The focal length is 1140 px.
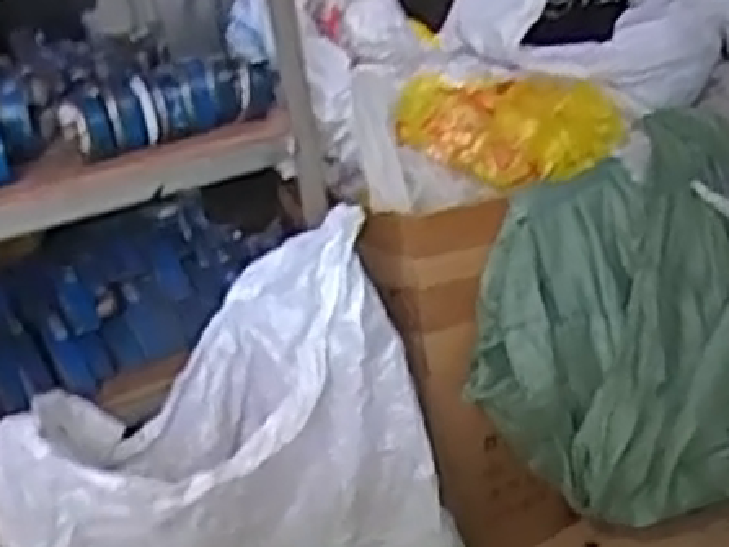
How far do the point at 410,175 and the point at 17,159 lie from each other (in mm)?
483

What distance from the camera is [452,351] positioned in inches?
61.33

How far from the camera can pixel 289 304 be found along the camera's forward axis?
1381 millimetres

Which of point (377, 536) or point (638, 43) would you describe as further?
point (638, 43)

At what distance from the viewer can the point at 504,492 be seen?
65.85 inches

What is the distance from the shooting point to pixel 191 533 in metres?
1.267

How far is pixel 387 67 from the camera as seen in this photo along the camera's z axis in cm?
170.2

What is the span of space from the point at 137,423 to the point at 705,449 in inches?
28.94

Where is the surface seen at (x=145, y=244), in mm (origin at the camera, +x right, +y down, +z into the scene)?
(-333, -40, 1855)

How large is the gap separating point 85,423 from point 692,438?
2.524 feet

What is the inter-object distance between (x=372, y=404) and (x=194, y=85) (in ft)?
1.486

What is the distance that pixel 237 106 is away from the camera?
151.2 cm

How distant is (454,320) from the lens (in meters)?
1.547

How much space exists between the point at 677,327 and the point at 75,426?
2.522 feet

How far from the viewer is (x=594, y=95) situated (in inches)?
63.92

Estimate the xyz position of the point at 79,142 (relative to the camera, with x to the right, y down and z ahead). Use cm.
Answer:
(-32.8, -14.8, 142.1)

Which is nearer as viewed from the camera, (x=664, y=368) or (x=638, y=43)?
(x=664, y=368)

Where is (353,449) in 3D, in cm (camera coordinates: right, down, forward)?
(-1.1, 21.3, 136.9)

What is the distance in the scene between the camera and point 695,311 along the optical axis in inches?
58.54

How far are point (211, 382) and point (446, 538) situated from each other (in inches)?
14.49
